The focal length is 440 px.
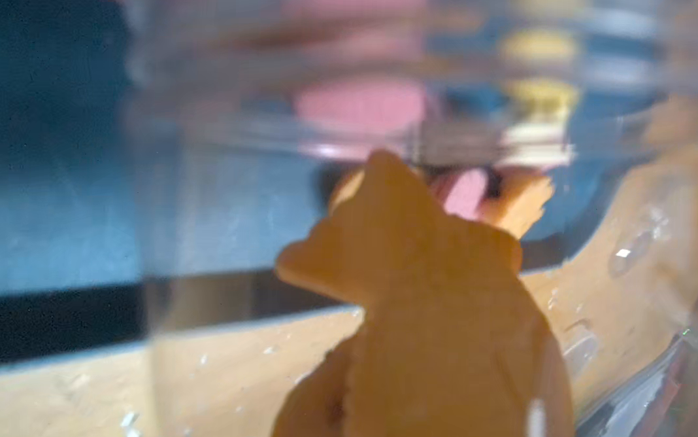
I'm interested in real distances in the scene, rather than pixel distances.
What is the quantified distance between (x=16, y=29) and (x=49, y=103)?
13 mm

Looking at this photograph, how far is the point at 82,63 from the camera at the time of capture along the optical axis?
10.4cm

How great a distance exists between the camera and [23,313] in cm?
11.9

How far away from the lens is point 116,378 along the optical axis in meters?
0.14

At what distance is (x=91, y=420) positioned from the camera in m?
0.14

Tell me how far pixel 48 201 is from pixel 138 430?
8.0cm

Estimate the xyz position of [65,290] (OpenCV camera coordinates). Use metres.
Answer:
(-0.065, 0.017, 0.120)

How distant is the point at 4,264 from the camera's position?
112 mm

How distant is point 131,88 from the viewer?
0.359 ft

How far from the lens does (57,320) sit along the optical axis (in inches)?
4.83

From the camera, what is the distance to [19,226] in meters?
0.11

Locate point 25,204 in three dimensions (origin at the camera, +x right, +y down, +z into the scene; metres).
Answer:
(-0.066, -0.002, 0.109)

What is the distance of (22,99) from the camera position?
0.10 metres

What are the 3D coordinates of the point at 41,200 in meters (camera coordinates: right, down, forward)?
(-0.063, -0.003, 0.110)
